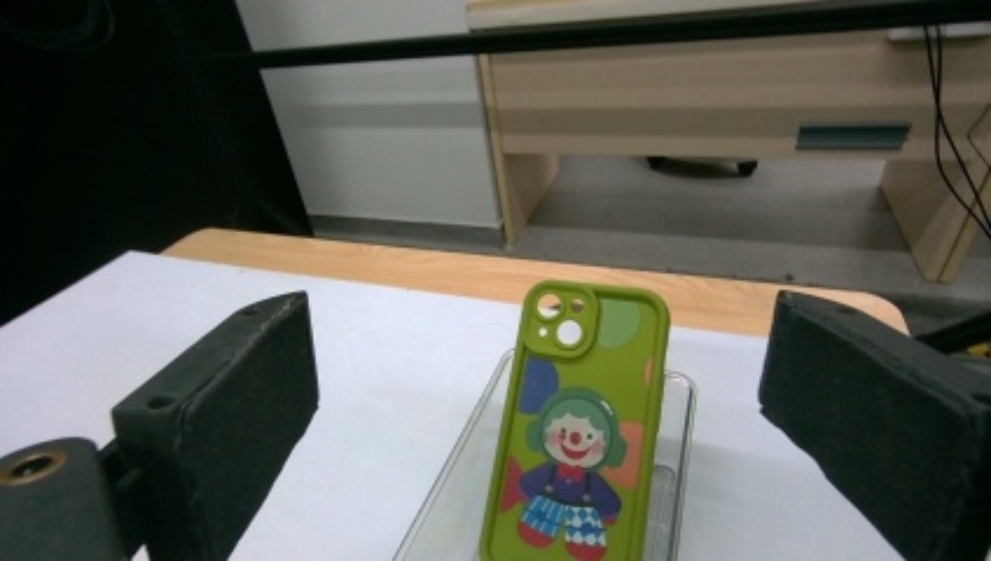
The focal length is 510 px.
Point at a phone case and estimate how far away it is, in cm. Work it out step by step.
Position in the image: (569, 487)
Opposite edges: (503, 416), (656, 436)
Span in the image = √((656 - 503)² + (436 - 416)²) = 154 px
Real span ≈ 7.5 cm
Distance = focal length · real span / span in the image = 510 · 7.5 / 154 = 24.8 cm
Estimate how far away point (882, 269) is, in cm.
136.6
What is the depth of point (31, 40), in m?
1.18
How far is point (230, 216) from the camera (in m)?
1.62
